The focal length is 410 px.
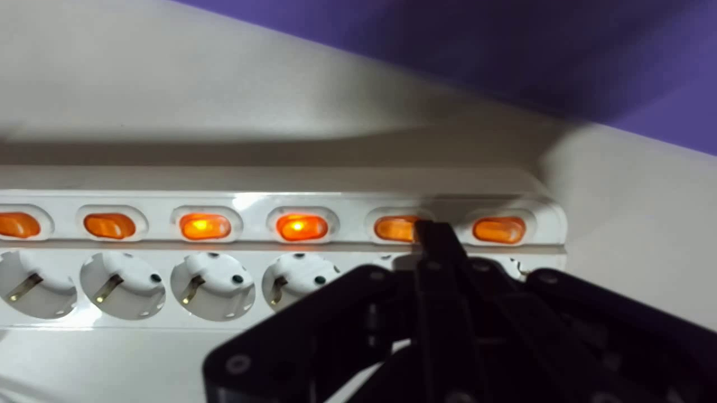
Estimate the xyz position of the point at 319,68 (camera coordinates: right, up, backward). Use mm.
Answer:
(-18, 60, -184)

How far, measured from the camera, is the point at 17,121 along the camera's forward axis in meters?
0.20

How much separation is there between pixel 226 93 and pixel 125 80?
46 mm

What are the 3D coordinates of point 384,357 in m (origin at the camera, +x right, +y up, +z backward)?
(0.007, -0.046, -0.121)

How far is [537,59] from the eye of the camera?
18.1 cm

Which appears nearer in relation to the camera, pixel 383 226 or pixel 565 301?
pixel 565 301

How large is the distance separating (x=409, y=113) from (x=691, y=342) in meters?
0.13

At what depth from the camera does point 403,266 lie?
0.17m

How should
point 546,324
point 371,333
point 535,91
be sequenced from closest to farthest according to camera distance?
1. point 546,324
2. point 371,333
3. point 535,91

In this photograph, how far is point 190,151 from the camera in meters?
0.20

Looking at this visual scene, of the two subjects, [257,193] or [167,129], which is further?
[167,129]

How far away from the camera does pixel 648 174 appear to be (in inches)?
8.08

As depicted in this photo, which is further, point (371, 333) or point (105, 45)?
point (105, 45)

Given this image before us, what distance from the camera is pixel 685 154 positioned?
0.20 meters

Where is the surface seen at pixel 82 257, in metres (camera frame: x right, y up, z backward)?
(-0.121, -0.024, -0.179)

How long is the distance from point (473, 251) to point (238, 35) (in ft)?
0.45

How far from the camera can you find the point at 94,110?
193 mm

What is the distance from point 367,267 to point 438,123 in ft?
0.32

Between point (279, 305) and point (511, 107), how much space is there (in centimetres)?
14.2

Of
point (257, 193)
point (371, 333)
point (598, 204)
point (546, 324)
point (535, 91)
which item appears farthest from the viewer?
point (598, 204)

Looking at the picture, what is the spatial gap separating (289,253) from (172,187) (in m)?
0.06

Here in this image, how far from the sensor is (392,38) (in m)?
0.18

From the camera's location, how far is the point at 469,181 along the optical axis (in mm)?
175
